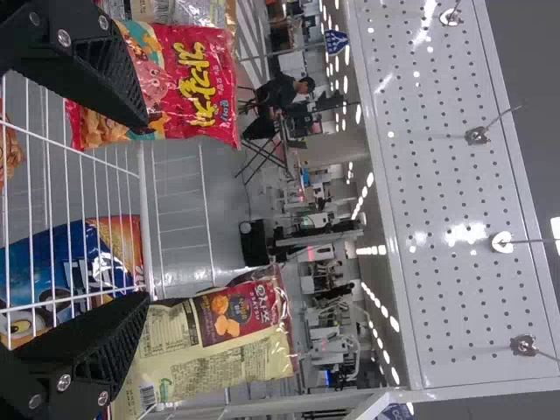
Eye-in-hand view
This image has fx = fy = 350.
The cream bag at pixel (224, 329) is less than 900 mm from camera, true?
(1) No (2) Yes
2
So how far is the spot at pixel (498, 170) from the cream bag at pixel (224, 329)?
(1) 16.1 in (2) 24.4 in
1
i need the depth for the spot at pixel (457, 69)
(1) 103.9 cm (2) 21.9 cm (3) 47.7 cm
3
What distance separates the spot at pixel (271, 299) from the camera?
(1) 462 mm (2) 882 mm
1
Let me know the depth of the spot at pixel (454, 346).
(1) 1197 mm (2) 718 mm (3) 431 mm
3
